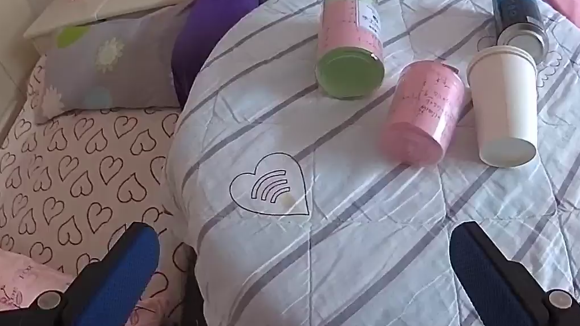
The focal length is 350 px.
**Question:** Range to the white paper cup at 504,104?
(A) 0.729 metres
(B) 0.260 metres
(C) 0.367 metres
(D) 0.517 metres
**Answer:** (B) 0.260 metres

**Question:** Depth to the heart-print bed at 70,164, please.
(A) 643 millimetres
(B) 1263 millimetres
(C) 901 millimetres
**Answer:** (C) 901 millimetres

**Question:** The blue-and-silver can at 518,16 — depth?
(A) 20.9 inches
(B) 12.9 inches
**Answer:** (B) 12.9 inches

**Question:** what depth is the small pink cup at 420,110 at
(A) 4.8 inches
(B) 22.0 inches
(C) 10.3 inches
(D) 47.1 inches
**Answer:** (C) 10.3 inches

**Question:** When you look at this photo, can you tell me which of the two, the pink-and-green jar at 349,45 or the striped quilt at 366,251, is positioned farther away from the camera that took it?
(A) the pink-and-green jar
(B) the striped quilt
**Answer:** (A) the pink-and-green jar

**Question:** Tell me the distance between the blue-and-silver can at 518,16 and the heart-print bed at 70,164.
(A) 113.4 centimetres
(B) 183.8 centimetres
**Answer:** (A) 113.4 centimetres

